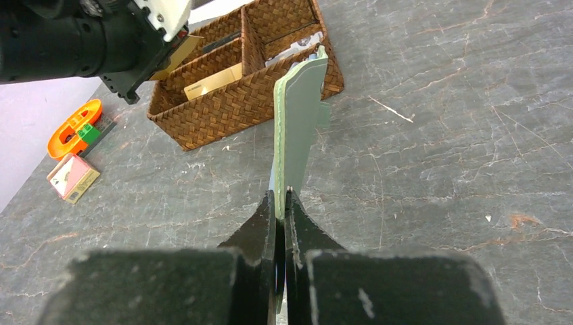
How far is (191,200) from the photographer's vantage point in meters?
0.386

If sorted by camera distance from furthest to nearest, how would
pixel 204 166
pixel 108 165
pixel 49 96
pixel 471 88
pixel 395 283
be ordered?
pixel 49 96, pixel 108 165, pixel 204 166, pixel 471 88, pixel 395 283

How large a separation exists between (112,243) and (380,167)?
0.370 metres

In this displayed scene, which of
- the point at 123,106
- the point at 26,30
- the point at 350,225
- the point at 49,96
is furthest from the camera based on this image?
the point at 49,96

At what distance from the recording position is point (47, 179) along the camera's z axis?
20.82 inches

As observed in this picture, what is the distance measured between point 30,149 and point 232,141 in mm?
585

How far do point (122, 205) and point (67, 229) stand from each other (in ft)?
0.368

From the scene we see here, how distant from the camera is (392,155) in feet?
1.001

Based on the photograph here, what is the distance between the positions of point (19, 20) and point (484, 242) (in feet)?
1.135

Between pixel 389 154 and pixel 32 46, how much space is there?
0.298 metres

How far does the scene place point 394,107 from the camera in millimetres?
336

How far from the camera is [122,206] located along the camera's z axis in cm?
43.6

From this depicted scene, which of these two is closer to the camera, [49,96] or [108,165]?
[108,165]

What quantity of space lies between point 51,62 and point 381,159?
28.5cm

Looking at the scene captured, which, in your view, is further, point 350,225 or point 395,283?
point 350,225

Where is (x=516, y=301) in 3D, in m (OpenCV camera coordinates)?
(0.162, 0.098, 0.205)

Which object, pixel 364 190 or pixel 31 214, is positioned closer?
pixel 364 190

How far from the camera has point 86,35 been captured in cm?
20.0

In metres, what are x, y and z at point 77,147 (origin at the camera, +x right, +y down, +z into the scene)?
(-0.404, -0.028, 0.558)

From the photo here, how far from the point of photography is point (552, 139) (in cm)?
25.3

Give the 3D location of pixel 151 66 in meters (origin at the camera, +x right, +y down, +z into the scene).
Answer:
(-0.118, -0.084, 0.253)

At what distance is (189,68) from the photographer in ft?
1.423

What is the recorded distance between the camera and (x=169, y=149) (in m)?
0.468
